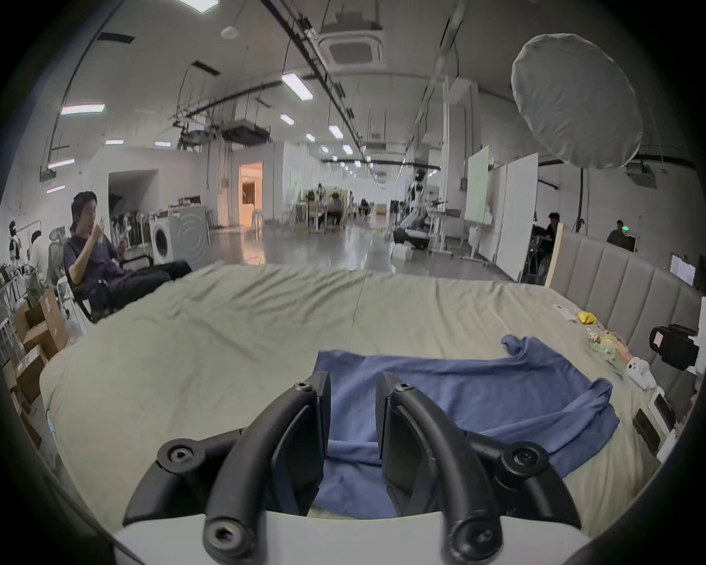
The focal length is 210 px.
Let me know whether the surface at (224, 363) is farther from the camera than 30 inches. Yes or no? no
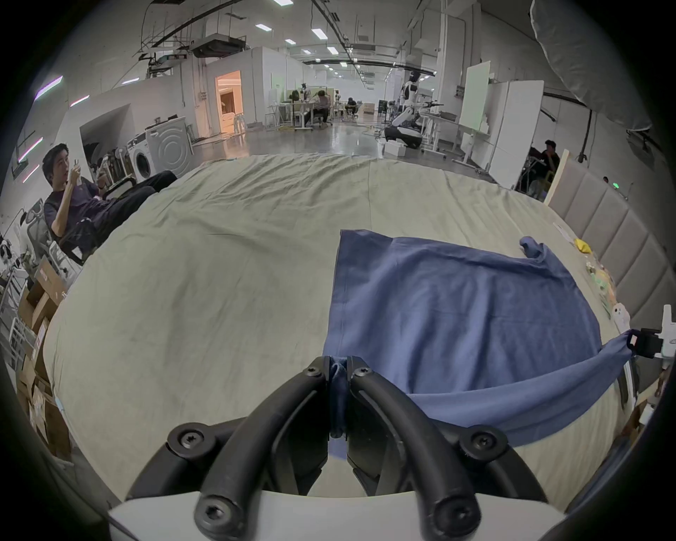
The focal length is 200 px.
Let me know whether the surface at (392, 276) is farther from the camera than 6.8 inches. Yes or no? yes
